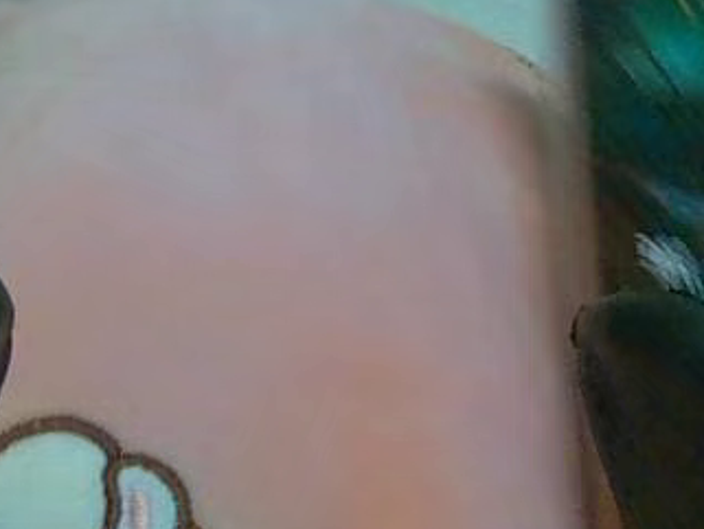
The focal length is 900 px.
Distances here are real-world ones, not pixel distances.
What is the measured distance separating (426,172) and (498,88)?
0.063m

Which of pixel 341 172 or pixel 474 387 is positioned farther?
pixel 341 172

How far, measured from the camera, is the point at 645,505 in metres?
0.094

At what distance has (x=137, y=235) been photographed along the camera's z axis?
189 millimetres

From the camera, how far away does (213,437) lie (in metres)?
0.155

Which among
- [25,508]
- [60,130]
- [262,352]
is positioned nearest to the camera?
[25,508]

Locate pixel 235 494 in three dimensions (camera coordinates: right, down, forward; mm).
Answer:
(-19, 38, 148)

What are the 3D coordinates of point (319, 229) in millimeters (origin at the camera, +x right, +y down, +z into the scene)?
(-8, -8, 200)

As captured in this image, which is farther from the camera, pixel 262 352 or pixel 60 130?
pixel 60 130

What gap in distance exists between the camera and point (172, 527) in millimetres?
142

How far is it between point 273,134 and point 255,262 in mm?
51

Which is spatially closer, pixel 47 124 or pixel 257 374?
pixel 257 374

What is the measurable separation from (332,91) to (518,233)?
0.227 feet

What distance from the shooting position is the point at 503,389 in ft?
0.593

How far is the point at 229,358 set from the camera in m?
0.167

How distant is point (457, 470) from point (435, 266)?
5.2cm

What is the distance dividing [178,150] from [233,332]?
0.063 meters

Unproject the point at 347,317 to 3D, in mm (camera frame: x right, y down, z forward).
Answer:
(-1, 10, 181)

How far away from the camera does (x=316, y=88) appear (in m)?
0.254

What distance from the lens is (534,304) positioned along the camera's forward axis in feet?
0.672

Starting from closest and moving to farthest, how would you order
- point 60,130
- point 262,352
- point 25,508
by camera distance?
point 25,508 → point 262,352 → point 60,130

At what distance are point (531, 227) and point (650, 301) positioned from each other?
0.127m

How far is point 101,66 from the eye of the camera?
25.0 cm
